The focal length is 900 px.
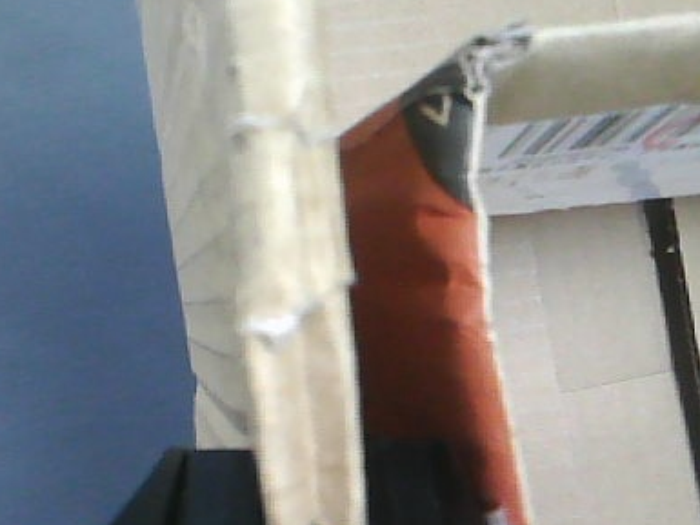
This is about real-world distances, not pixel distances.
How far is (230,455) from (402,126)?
53 millimetres

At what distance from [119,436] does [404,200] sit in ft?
1.47

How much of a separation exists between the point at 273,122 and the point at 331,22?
0.21 m

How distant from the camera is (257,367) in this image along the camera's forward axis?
3.32 inches

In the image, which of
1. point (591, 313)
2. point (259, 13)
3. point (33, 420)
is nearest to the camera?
point (259, 13)

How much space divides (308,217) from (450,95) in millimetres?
43

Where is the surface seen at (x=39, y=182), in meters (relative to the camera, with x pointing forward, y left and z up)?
(0.605, 0.214, 0.055)

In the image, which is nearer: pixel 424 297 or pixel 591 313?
pixel 424 297

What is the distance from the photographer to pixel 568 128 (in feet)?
0.53

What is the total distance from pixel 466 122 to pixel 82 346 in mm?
477

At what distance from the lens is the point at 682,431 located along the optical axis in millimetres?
299

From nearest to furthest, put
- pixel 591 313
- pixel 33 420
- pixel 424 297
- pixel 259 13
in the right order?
1. pixel 259 13
2. pixel 424 297
3. pixel 591 313
4. pixel 33 420

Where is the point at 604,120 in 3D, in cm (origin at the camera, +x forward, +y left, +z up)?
(15.9, -4.4, 2.5)

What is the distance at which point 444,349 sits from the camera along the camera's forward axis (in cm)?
11.5

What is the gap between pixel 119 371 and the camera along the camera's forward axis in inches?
21.61

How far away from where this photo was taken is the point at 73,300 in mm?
566

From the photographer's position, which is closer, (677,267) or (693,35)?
(693,35)

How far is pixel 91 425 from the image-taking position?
53.3 centimetres

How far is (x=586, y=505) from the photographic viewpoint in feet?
0.95

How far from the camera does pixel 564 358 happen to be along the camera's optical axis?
0.29m

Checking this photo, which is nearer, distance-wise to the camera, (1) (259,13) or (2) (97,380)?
(1) (259,13)

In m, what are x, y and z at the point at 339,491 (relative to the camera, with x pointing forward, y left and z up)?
(0.084, 0.001, -0.021)

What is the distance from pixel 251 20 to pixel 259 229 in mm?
20
